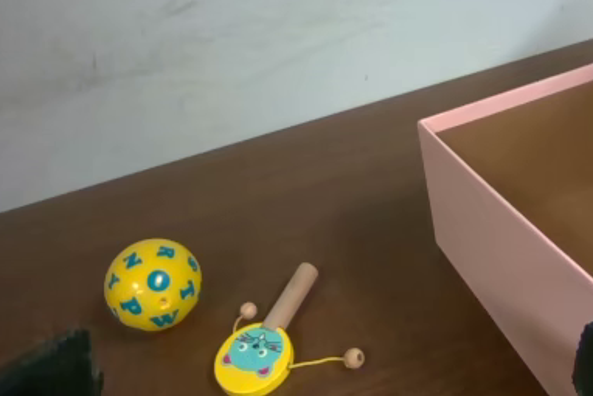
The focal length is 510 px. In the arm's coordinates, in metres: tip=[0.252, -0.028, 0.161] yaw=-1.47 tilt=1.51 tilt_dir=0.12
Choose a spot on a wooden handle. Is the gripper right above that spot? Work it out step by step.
Wooden handle: pixel (297, 289)
Spot straight below the gripper: below the image
Error right in the image ≈ -0.065 m
Error up in the image ≈ 0.198 m
Image right, in the arm's axes = (cos(yaw), sin(yaw)) = (cos(-1.47), sin(-1.47)) = (0.101, -0.995)
Image up, in the arm's axes = (-sin(yaw), cos(yaw)) = (0.995, 0.101)
Move = error right · image right + error up · image up = -0.065 · (0.101, -0.995) + 0.198 · (0.995, 0.101) = (0.190, 0.085) m
New position = tip + move = (0.252, -0.028) + (0.190, 0.085) = (0.442, 0.057) m
Distance to move = √(0.190² + 0.085²) = 0.208 m
Lined up (within 0.02 m)? 0.208 ≥ 0.02, so no
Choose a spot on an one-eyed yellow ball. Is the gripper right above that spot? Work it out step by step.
One-eyed yellow ball: pixel (156, 272)
Spot straight below the gripper: below the image
Error right in the image ≈ -0.150 m
Error up in the image ≈ 0.189 m
Image right, in the arm's axes = (cos(yaw), sin(yaw)) = (cos(-1.47), sin(-1.47)) = (0.101, -0.995)
Image up, in the arm's axes = (-sin(yaw), cos(yaw)) = (0.995, 0.101)
Move = error right · image right + error up · image up = -0.150 · (0.101, -0.995) + 0.189 · (0.995, 0.101) = (0.173, 0.168) m
New position = tip + move = (0.252, -0.028) + (0.173, 0.168) = (0.425, 0.140) m
Distance to move = √(0.173² + 0.168²) = 0.241 m
Lined up (within 0.02 m)? 0.241 ≥ 0.02, so no
